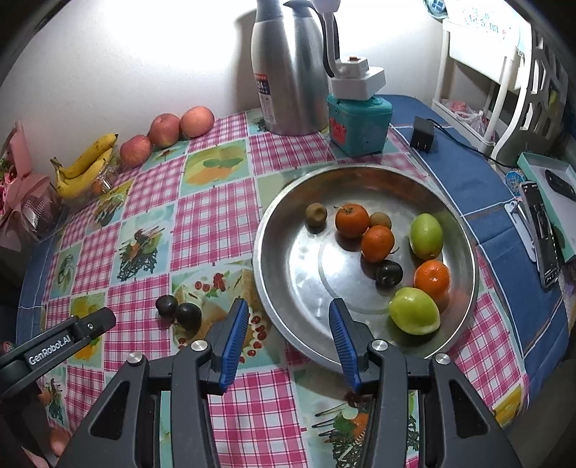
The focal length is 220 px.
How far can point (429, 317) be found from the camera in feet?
0.486

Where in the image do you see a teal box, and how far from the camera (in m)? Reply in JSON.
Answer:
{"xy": [360, 124], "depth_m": 0.245}

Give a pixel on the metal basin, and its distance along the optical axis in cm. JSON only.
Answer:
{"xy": [281, 288], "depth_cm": 20.0}

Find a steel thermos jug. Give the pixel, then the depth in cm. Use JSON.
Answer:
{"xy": [288, 68], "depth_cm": 24.6}

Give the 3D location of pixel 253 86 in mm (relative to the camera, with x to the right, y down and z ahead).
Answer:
(-72, -347, 382)

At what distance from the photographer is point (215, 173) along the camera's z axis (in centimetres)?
31.2

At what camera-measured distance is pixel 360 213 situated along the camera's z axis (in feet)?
0.681

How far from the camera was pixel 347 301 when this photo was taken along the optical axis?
19.9 centimetres

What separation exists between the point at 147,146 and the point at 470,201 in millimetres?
600

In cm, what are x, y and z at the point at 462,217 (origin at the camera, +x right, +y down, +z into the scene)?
(23.4, -4.1, 22.5)

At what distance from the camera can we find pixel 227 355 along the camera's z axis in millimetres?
73

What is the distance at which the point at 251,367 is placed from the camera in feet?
0.583

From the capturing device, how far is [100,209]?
0.326m

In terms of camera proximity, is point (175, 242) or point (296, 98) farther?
point (296, 98)

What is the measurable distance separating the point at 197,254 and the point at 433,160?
378 millimetres

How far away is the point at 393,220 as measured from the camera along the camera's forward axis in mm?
235

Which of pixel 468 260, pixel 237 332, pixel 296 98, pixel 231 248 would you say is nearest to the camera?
pixel 237 332

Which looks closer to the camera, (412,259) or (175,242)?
(412,259)

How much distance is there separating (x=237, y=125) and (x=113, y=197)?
295mm

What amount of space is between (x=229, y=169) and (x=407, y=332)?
1.017ft
